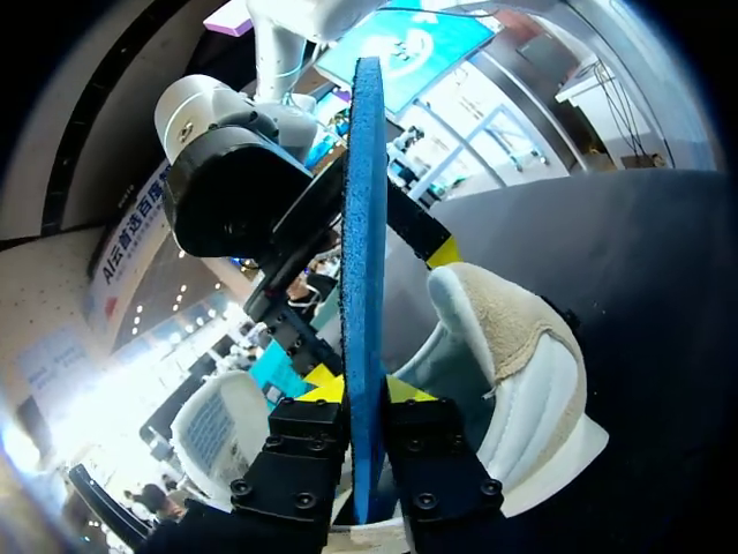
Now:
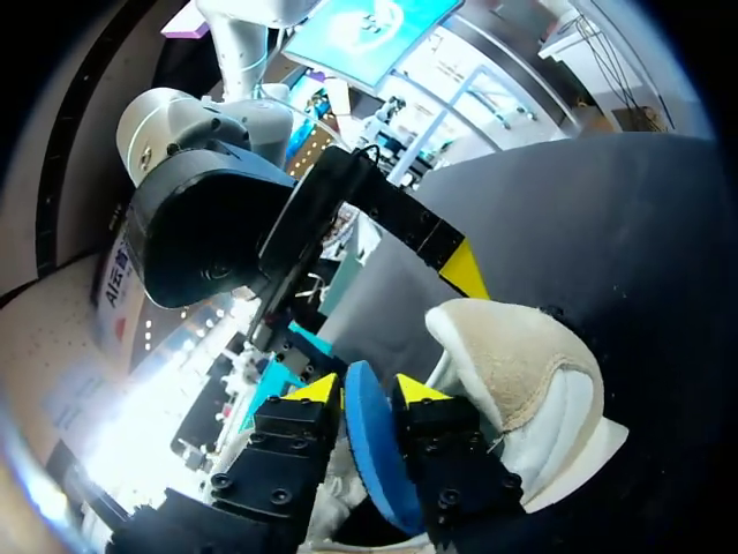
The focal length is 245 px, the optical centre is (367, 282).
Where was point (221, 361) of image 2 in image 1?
[205, 361]
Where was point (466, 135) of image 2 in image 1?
[478, 173]
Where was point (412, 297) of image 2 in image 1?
[401, 310]
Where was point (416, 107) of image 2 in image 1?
[434, 140]
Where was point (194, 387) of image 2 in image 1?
[173, 379]
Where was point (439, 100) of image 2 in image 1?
[457, 136]
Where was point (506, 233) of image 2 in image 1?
[501, 257]
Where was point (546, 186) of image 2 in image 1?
[542, 216]
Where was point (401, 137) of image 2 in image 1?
[416, 168]
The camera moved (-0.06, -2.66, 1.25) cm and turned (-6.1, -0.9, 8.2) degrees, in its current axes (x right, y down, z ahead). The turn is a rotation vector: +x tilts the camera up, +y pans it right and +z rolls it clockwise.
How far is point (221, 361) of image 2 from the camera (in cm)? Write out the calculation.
Match in image 1: (205, 361)
Lens distortion: too large to triangulate
Depth by eye ≈ 500.9 cm
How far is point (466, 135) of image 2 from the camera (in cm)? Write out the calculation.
Match in image 1: (478, 173)
Lens distortion: too large to triangulate
Depth by eye ≈ 290.3 cm
